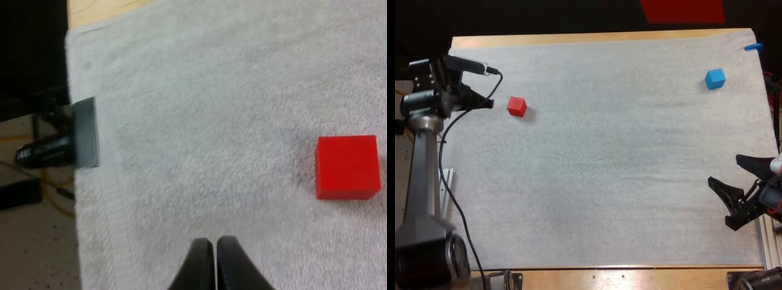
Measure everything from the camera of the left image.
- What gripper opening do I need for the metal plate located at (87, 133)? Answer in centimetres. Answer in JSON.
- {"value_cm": 2.1}
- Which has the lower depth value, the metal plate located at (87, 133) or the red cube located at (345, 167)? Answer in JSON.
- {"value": "red cube"}
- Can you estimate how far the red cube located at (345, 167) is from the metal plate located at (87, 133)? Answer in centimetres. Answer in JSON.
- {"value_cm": 22.6}
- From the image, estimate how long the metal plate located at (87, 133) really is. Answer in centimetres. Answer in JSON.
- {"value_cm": 6.8}
